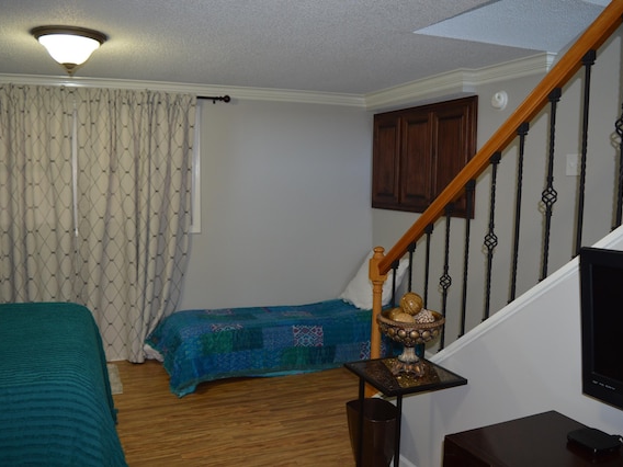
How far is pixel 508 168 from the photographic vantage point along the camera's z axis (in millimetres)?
3949

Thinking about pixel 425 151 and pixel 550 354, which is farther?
pixel 425 151

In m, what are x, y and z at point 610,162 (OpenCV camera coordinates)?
(1.65, -0.39, 3.19)

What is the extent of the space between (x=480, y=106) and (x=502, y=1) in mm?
1248

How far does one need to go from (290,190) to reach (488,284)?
2.96 meters

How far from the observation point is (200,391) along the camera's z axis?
4124mm

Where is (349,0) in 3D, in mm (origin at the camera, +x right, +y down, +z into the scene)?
(163, -1007, 2490)

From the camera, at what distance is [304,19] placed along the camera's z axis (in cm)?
277

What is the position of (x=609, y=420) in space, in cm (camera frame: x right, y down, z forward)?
(94, 59, 184)

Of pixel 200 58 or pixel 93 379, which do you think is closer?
pixel 93 379

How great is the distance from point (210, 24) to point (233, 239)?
244 centimetres

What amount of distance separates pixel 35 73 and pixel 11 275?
1.53 metres

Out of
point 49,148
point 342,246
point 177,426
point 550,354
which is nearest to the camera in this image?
point 550,354

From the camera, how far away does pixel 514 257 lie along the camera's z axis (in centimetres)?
231

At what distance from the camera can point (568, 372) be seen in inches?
77.2

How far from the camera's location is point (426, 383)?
7.53 ft

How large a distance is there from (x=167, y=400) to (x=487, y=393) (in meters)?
2.38

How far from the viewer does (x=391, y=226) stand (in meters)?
5.21

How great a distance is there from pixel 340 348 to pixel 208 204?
1.65 meters

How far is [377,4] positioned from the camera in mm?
2554

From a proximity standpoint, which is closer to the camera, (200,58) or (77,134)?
(200,58)

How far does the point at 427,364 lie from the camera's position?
2.53 m

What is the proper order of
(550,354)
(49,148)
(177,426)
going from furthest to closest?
(49,148) > (177,426) > (550,354)
